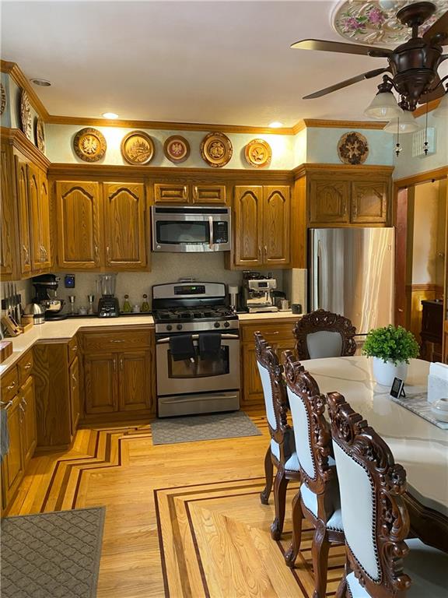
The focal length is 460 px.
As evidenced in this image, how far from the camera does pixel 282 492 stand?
8.17 ft

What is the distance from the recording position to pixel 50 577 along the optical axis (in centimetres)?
225

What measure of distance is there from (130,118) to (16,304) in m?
2.02

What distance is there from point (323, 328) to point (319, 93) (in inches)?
67.8

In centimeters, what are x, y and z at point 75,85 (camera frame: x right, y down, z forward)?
(-113, -162, 350)

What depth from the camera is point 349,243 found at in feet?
14.8

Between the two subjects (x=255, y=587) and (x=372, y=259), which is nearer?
(x=255, y=587)

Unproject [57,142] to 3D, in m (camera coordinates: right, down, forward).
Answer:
(-1.58, -1.49, 4.38)

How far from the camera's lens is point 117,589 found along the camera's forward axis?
2168 mm

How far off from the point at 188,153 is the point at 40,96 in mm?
1448

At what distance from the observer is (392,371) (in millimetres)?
2502

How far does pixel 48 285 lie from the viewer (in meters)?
4.36

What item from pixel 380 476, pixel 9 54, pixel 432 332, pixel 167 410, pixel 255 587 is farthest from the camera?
pixel 432 332

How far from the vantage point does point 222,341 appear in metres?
4.39

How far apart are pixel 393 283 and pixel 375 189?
978 mm

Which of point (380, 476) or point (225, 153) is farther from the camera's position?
point (225, 153)

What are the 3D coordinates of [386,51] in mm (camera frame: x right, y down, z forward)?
(705, -1074, 2008)

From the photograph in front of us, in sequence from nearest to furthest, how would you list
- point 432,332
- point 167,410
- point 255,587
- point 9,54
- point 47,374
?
point 255,587, point 9,54, point 47,374, point 167,410, point 432,332

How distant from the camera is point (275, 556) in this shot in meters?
2.38

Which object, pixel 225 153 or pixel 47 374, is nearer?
pixel 47 374

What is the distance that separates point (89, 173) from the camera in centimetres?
442

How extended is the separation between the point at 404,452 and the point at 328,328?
72.1 inches

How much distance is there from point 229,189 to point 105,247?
54.1 inches
